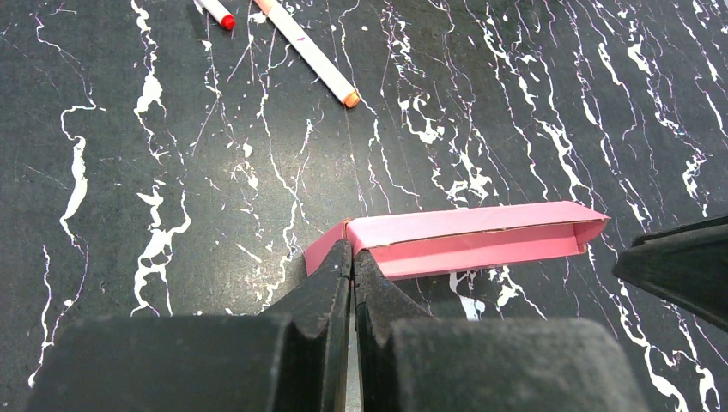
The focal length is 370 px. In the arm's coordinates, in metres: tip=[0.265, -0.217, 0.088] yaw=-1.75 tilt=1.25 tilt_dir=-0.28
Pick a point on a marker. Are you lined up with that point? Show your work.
Marker: at (340, 86)
Spot straight below the gripper: (312, 283)
Gap right in the image ≈ 0.012 m
Gap up in the image ≈ 0.136 m
Image right, in the arm's axes = (cos(yaw), sin(yaw)) = (cos(-1.75), sin(-1.75)) = (-0.178, -0.984)
Image up, in the arm's axes = (-sin(yaw), cos(yaw)) = (0.984, -0.178)
Move = gap right · image right + gap up · image up = 0.012 · (-0.178, -0.984) + 0.136 · (0.984, -0.178) = (0.132, -0.036) m
New position = tip + move = (0.265, -0.217) + (0.132, -0.036) = (0.397, -0.253) m
Length of the move = √(0.132² + (-0.036)²) = 0.137 m
Lined up (within 0.02 m)? 0.137 ≥ 0.02, so no
